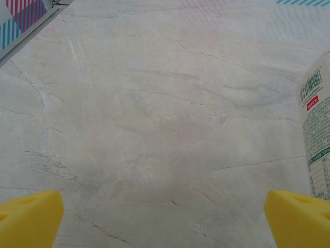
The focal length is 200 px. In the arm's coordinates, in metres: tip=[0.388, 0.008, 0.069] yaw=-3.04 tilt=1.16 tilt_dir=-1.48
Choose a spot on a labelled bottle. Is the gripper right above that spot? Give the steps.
Labelled bottle: pixel (315, 139)
Spot straight below the gripper: (161, 229)
Offset right in the picture: about 0.104 m
Offset up in the picture: about 0.047 m
Picture right, in the arm's axes = (cos(yaw), sin(yaw)) = (cos(-3.04), sin(-3.04)) = (-0.995, -0.101)
Picture up, in the arm's axes = (-sin(yaw), cos(yaw)) = (0.101, -0.995)
Move = offset right * picture right + offset up * picture up = 0.104 * (-0.995, -0.101) + 0.047 * (0.101, -0.995) = (-0.099, -0.057) m
New position = tip + move = (0.388, 0.008) + (-0.099, -0.057) = (0.289, -0.049) m
Length of the move = sqrt((-0.099)^2 + (-0.057)^2) = 0.114 m
Lined up (within 0.02 m)? 0.114 >= 0.02, so no
